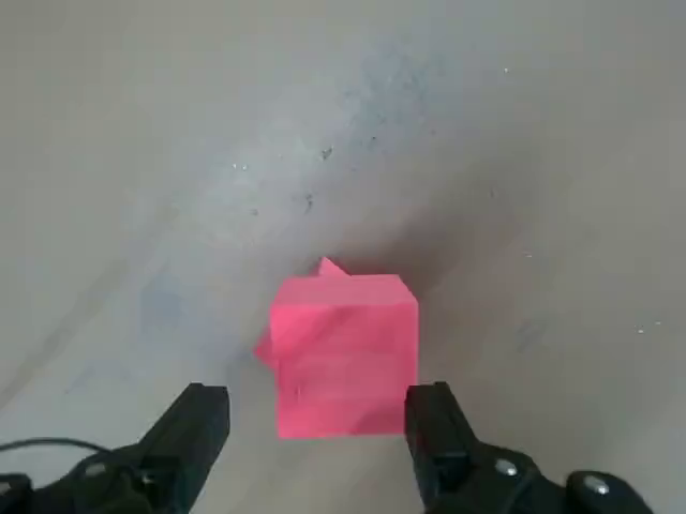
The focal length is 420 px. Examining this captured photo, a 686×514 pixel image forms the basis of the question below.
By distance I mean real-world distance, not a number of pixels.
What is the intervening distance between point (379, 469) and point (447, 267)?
0.162 metres

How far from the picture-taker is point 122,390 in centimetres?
29.8

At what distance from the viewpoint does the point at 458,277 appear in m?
0.291

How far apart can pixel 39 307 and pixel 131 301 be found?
0.065 meters

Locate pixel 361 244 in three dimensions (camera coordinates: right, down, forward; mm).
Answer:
(11, -12, 286)

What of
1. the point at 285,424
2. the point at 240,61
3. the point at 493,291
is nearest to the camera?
the point at 285,424

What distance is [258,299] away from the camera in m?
0.290

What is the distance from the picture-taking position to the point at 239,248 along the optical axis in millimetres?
284

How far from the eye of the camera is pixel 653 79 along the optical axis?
0.273 metres

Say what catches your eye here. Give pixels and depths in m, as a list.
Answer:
- block (343, 353): 0.173 m

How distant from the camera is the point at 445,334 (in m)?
0.297

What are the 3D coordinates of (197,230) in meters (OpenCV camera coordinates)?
(-0.101, -0.021, 0.282)

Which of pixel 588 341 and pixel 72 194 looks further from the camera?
pixel 588 341

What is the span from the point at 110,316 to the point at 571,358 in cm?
33.3

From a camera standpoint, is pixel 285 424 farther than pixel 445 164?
No

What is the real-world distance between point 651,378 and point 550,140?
7.60 inches

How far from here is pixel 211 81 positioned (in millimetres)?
267

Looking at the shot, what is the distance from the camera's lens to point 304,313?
0.557 ft
